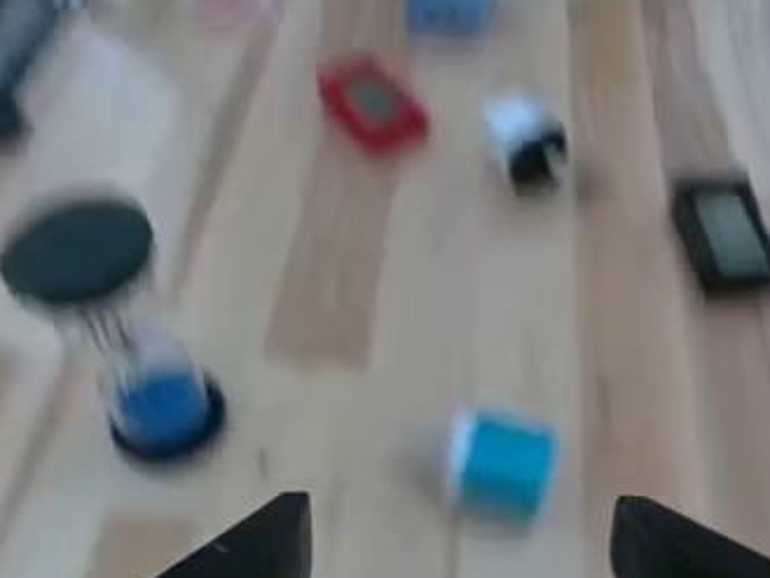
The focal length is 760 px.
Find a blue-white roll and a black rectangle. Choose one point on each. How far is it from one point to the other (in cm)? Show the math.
Blue-white roll: pixel (502, 462), depth ≈ 25.7 cm
Black rectangle: pixel (726, 230), depth ≈ 33.4 cm
Difference across the image ≈ 14.6 cm
Depth difference = 33.4 - 25.7 = 7.7 cm
Distance = sqrt(difference across the image^2 + depth difference^2) = sqrt(14.6^2 + 7.7^2) = 16.5 cm
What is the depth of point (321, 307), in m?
0.338
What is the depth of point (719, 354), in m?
0.312
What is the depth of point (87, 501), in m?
0.289
